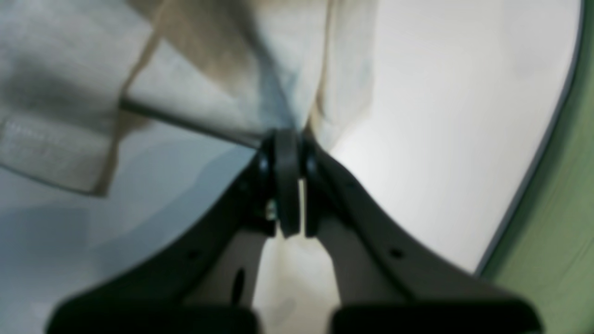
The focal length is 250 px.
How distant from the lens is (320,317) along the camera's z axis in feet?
0.490

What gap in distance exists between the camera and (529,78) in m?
0.150

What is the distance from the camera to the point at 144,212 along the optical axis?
0.107 meters

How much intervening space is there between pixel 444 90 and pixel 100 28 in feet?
0.500

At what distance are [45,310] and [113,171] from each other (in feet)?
0.224

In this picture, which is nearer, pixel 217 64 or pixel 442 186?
pixel 217 64

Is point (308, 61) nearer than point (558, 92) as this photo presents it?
Yes

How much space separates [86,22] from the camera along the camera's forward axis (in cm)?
8.3

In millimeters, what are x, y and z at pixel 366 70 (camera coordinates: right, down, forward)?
(32, -45, 118)

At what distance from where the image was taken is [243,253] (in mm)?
75

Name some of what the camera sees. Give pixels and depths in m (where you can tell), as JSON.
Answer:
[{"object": "t-shirt", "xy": [209, 69]}, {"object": "table", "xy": [454, 116], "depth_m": 0.140}]

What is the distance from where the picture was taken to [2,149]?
3.30 inches

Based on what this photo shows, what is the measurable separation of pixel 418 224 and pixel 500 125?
0.077 meters

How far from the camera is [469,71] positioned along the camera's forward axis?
0.445 feet

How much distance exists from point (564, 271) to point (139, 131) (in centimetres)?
33.0

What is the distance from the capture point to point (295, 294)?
5.48 inches

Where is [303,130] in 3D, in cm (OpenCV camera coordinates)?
(0.2, -1.7, 11.4)

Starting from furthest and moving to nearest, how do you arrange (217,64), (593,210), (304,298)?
(593,210) → (304,298) → (217,64)
